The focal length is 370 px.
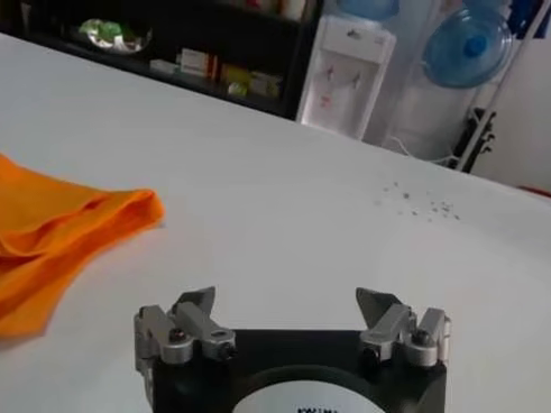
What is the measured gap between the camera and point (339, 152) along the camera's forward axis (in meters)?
0.595

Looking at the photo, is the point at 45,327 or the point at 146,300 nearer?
the point at 45,327

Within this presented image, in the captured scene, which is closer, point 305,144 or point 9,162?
point 9,162

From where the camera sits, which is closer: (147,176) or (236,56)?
(147,176)

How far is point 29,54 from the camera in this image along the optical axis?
67.7 centimetres

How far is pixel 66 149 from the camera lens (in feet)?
1.436

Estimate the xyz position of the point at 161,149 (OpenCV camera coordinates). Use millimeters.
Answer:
(-152, -75, 485)

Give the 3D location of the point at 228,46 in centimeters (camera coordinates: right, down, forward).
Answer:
(-24.3, -82.0, 188.0)

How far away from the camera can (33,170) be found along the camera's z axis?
392 mm

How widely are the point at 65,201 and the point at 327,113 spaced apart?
1382 mm

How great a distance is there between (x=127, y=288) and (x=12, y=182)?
182mm

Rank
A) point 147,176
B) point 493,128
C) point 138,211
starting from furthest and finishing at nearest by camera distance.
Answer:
point 493,128
point 147,176
point 138,211

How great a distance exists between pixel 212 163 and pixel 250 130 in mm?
136

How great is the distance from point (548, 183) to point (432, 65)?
0.997 metres

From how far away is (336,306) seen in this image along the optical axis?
0.322 meters

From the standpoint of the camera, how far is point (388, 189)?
1.726ft

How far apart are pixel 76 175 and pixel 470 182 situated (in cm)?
57.7

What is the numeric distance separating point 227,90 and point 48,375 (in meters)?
1.699

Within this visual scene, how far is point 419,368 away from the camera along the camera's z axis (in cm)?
15.0

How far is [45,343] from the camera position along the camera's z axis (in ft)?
0.788

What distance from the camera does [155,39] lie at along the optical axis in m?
1.967

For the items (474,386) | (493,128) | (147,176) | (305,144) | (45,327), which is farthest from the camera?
(493,128)

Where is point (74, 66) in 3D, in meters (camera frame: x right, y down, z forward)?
(-0.375, -0.261, 0.676)
